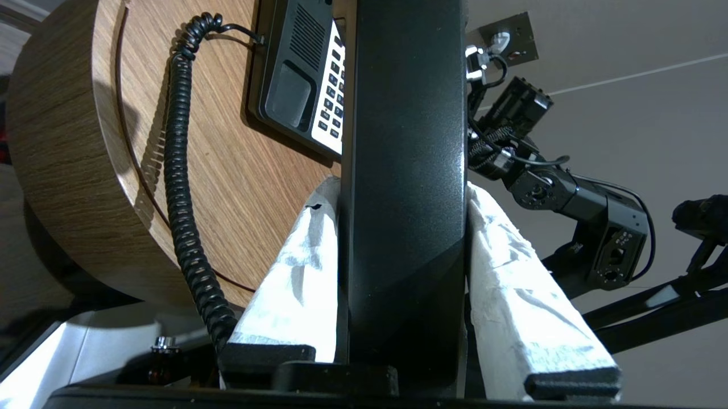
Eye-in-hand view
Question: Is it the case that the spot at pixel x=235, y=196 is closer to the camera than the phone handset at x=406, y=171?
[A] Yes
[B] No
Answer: B

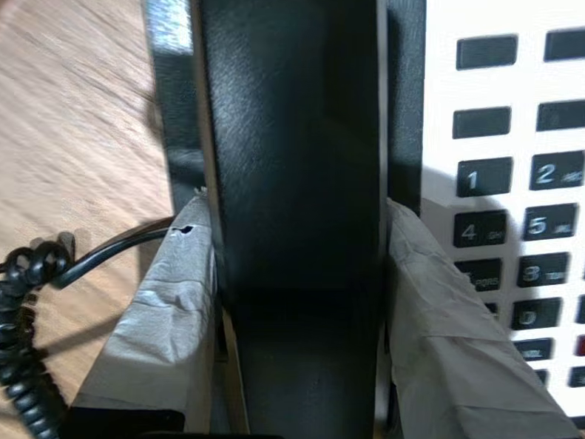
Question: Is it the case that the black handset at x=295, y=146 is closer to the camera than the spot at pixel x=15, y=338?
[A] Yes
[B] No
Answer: A

